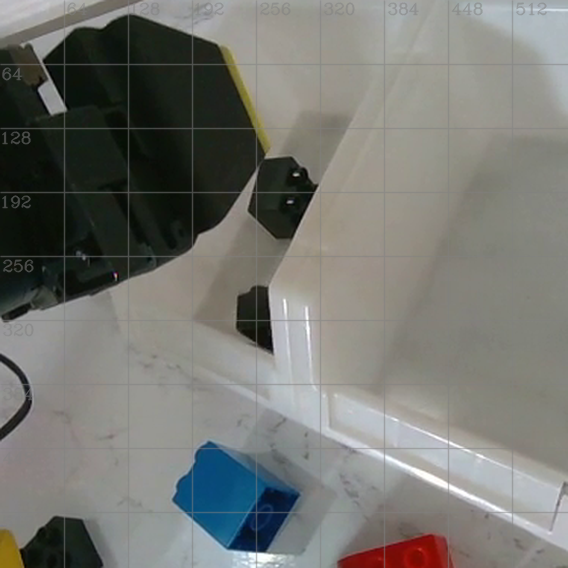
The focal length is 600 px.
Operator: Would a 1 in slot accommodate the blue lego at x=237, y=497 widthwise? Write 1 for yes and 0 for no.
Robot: 0
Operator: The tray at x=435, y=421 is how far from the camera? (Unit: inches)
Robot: 8.5
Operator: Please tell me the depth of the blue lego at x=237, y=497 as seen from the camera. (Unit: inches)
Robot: 9.9
